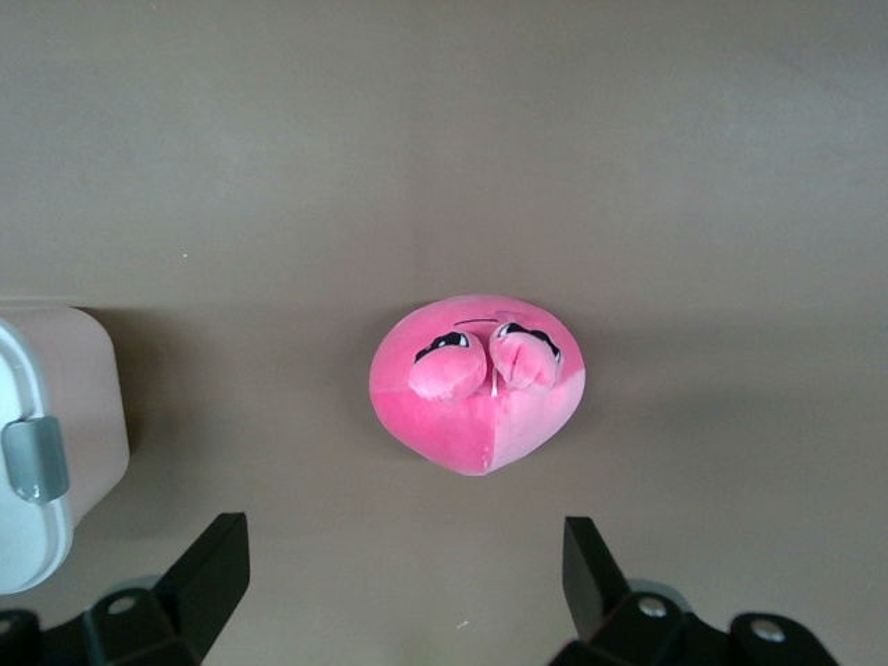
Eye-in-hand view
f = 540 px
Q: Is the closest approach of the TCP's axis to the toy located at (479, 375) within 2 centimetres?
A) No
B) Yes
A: A
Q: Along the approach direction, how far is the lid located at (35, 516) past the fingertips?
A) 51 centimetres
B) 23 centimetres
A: B
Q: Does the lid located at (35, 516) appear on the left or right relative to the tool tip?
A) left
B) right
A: A
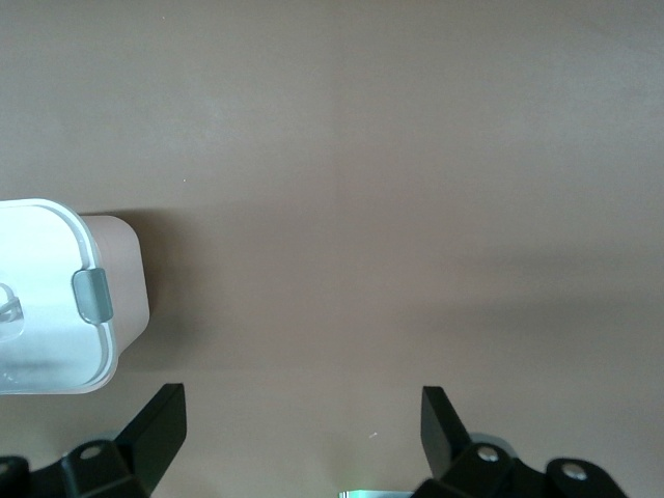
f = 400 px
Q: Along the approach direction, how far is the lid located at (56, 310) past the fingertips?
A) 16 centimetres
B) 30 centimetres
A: B
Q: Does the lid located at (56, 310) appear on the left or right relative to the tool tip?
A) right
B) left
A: B
